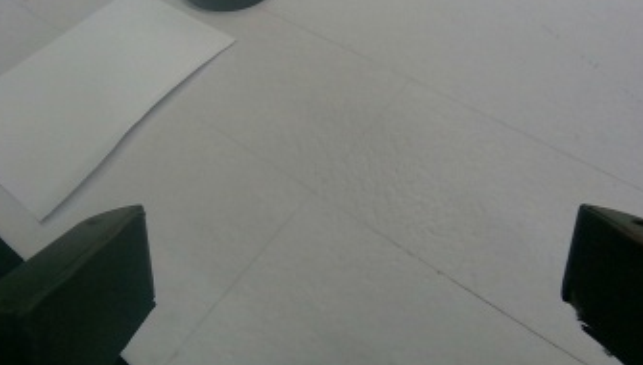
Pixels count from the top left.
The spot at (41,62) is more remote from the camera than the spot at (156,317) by 8.4cm.
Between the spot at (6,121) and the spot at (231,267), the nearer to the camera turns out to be the spot at (231,267).
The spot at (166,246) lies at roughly 19.1cm from the camera.
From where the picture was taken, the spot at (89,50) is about 26.2cm away.
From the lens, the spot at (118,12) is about 28.1cm away.
